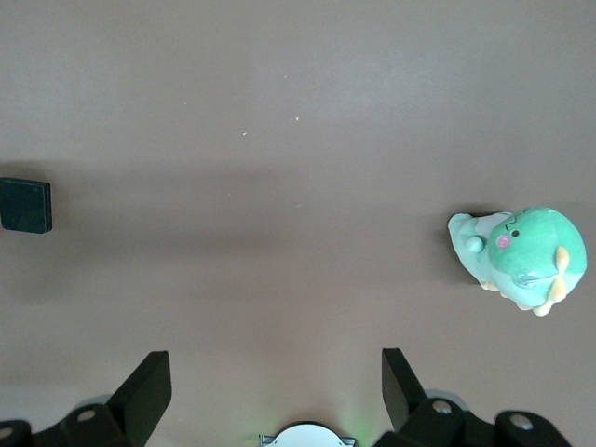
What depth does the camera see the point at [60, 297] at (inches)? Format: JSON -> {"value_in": 25.0}
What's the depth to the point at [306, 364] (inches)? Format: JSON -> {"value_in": 26.0}
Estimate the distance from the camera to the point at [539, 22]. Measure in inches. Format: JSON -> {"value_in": 19.6}
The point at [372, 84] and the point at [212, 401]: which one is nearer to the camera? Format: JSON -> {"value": "point at [372, 84]"}
